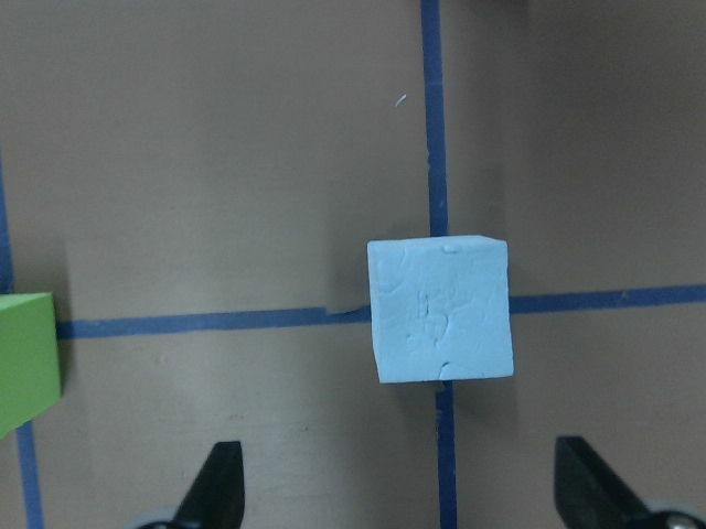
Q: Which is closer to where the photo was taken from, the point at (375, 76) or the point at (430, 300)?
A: The point at (430, 300) is closest.
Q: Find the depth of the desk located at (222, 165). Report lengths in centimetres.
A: Looks like 28 cm.
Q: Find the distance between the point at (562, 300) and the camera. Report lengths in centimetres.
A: That's 28 cm.
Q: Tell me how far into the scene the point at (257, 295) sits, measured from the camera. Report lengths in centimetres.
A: 28 cm.
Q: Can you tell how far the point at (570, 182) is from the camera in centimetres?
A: 28 cm from the camera.
